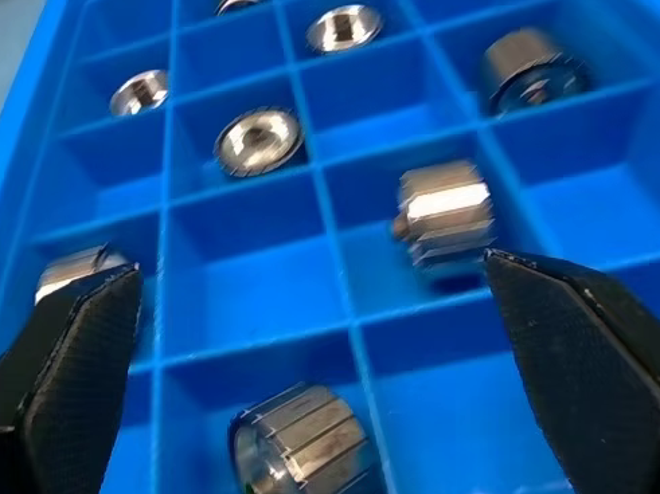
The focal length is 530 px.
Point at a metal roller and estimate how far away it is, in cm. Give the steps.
Location: (445, 222)
Endpoints: (433, 167), (453, 275)
Span in pixels = sqrt((453 - 433)**2 + (275 - 167)**2) = 110 px
Actual span ~ 3.3 cm
Distance from the camera = focal length * actual span / span in pixels = 530 * 3.3 / 110 = 15.9 cm
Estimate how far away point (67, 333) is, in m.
0.073
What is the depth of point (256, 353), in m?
0.138
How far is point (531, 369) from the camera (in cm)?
8.7
